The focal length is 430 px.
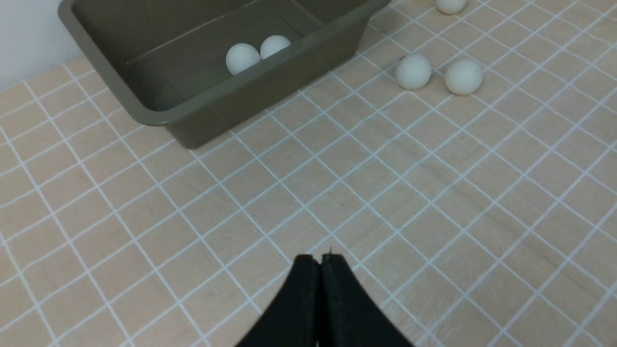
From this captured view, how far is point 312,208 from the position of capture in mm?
425

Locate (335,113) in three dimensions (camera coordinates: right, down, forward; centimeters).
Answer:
(2.8, -7.4, 49.1)

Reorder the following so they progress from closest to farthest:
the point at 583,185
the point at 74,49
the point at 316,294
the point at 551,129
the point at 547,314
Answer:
the point at 316,294 → the point at 547,314 → the point at 583,185 → the point at 551,129 → the point at 74,49

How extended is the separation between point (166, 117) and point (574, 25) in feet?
1.72

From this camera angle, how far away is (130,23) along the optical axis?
0.51m

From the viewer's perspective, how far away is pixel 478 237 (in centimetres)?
40.5

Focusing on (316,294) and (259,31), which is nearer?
(316,294)

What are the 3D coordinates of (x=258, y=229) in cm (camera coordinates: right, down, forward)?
(-5.0, 4.8, 41.4)

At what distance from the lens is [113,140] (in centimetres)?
47.7

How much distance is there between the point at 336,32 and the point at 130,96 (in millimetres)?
204

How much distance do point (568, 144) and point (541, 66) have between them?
0.12m

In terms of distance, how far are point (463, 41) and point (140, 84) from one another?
40.1 cm

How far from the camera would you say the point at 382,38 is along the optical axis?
1.832 ft

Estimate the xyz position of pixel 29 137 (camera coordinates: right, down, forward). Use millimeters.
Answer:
(-309, -46, 481)

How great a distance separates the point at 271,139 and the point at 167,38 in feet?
0.68

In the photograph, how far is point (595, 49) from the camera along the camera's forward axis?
541 mm

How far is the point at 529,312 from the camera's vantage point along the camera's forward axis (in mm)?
367

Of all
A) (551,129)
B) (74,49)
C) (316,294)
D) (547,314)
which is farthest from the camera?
(74,49)

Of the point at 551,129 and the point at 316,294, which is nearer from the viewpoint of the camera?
the point at 316,294

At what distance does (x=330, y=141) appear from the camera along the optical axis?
469 millimetres

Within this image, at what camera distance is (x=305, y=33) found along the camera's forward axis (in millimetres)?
561

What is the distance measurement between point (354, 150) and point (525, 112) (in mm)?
199

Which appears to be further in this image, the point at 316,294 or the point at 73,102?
the point at 73,102
